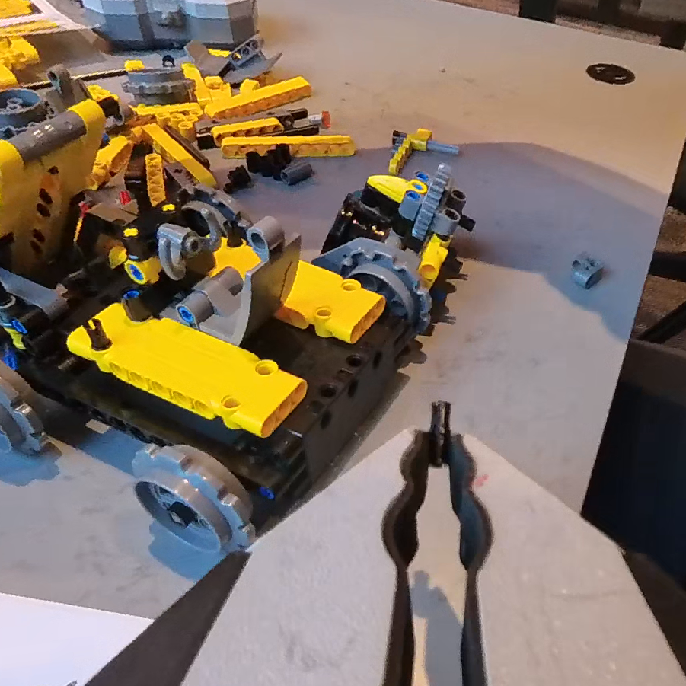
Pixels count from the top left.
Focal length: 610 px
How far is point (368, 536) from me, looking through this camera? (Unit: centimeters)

About 9.4 centimeters

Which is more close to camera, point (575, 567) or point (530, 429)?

Point (575, 567)

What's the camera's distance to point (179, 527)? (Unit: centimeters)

About 18.8 centimeters

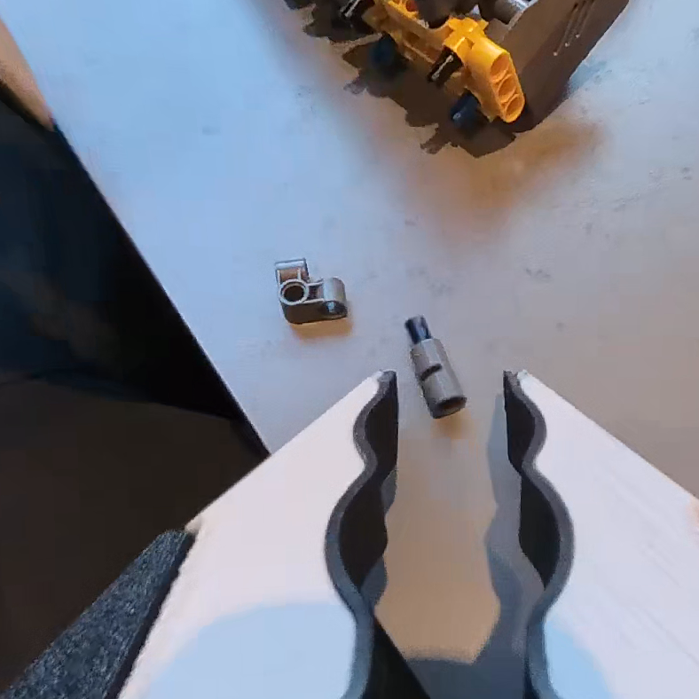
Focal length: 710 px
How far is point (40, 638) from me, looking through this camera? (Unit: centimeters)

About 23.3 centimeters

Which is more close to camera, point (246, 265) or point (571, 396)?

Point (571, 396)

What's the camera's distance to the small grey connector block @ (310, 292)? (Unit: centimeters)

About 17.7 centimeters

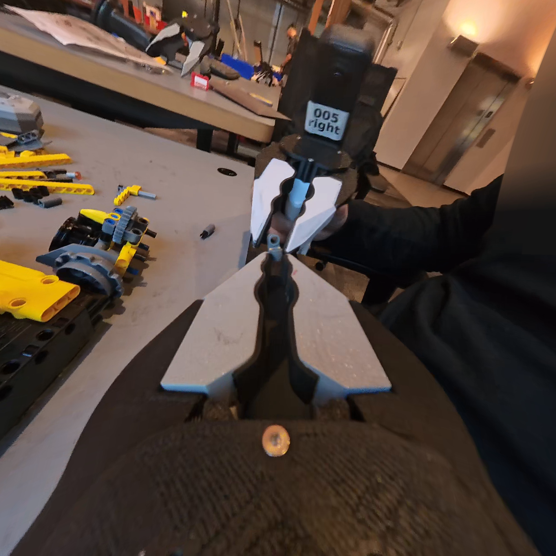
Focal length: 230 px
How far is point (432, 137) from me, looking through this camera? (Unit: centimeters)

About 471.1 centimeters

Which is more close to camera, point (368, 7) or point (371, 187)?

Point (371, 187)

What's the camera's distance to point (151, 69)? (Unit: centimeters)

About 47.6 centimeters

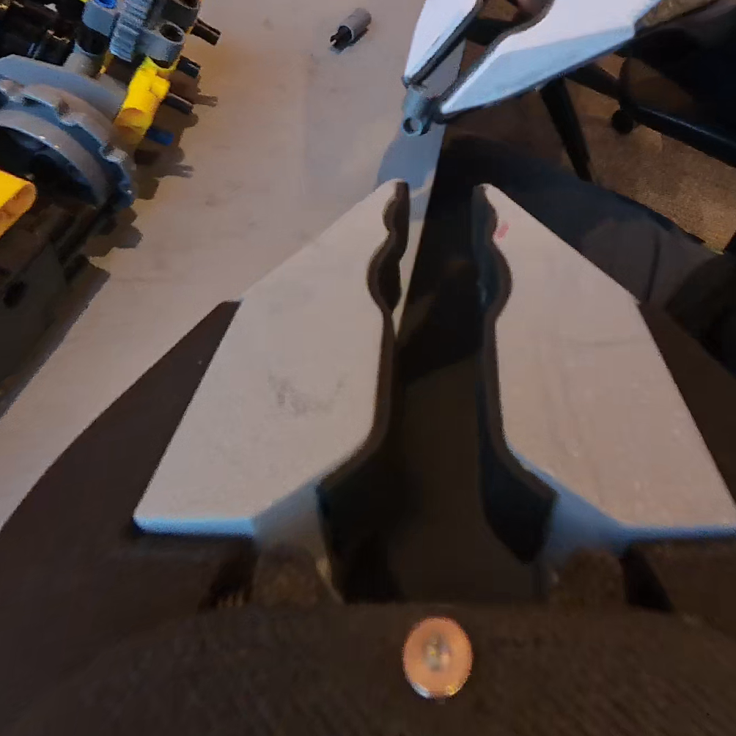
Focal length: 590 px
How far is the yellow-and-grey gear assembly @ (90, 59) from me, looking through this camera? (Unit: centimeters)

About 15.3 centimeters

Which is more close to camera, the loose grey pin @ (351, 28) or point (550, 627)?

Point (550, 627)

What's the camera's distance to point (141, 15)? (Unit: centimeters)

About 14.1 centimeters

